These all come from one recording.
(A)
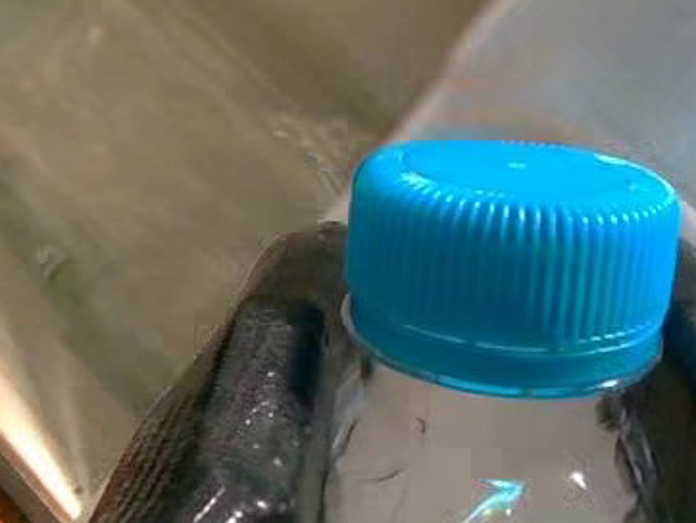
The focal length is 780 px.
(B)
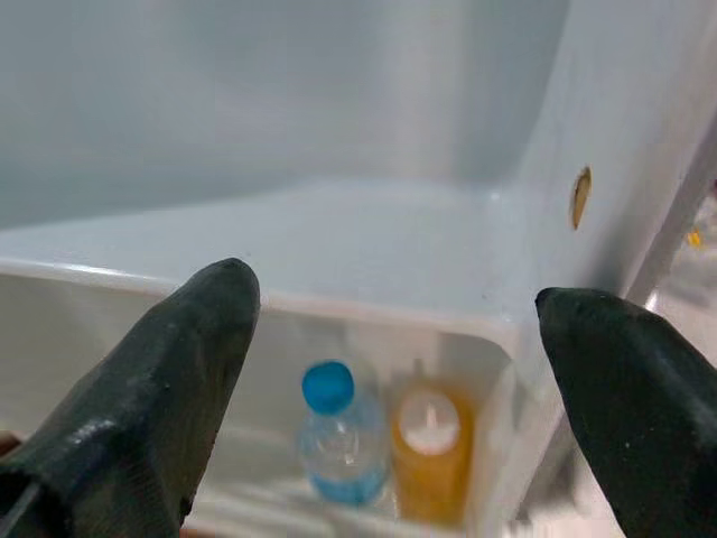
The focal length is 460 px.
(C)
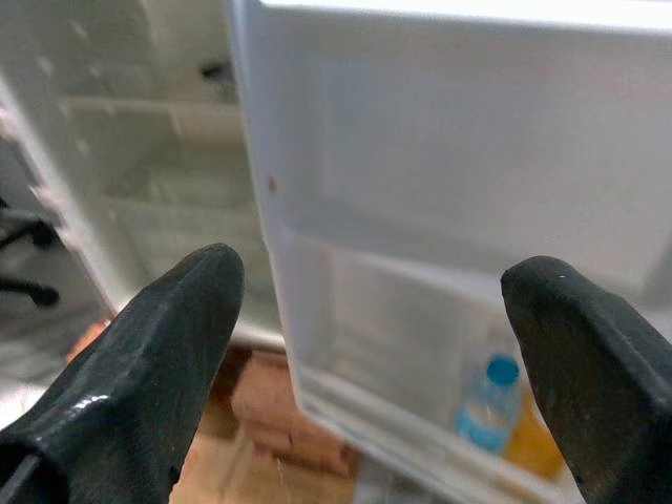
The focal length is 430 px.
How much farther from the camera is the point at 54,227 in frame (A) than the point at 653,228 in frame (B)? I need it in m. 0.458 metres
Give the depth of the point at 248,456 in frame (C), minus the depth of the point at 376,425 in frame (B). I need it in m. 0.580 metres
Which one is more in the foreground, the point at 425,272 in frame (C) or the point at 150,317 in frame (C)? The point at 150,317 in frame (C)
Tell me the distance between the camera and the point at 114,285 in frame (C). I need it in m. 0.808 metres
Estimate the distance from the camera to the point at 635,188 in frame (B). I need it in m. 0.097 metres
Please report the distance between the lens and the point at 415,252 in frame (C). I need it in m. 0.373 metres
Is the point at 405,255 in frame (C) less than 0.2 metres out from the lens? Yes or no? No
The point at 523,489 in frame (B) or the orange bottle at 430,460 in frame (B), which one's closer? The point at 523,489 in frame (B)
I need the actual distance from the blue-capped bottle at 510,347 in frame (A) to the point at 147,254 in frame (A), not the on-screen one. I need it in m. 0.482 metres
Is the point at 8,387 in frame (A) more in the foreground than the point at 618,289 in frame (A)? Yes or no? No
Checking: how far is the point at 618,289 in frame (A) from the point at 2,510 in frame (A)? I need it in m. 0.491 metres
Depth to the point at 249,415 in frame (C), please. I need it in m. 0.757 metres
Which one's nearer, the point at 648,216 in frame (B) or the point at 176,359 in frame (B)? The point at 176,359 in frame (B)
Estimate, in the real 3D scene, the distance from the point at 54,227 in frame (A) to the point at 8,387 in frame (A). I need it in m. 0.114 metres
